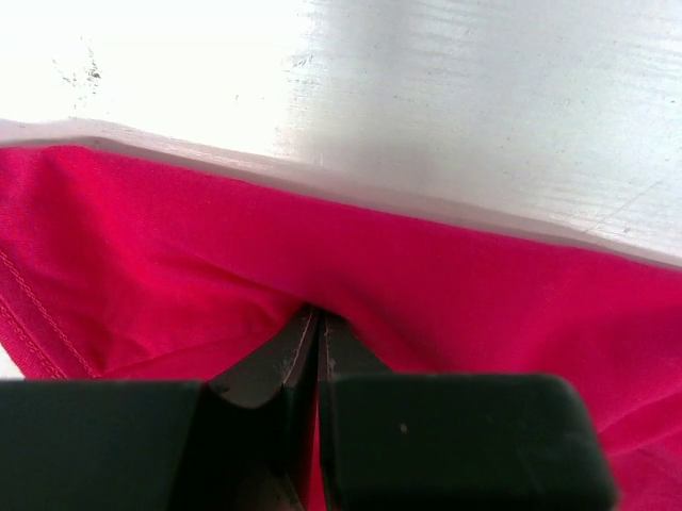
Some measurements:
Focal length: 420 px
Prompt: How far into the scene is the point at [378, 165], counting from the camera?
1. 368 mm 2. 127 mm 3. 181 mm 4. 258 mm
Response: 2.

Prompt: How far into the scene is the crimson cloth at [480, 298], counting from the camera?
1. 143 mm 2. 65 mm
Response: 1.

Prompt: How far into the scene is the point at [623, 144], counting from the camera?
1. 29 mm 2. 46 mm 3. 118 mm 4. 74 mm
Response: 3.

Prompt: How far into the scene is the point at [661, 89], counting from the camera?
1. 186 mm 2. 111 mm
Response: 2.

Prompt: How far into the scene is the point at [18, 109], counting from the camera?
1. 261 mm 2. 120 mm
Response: 2.

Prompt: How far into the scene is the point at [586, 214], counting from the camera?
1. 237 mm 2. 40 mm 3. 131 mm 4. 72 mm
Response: 3.

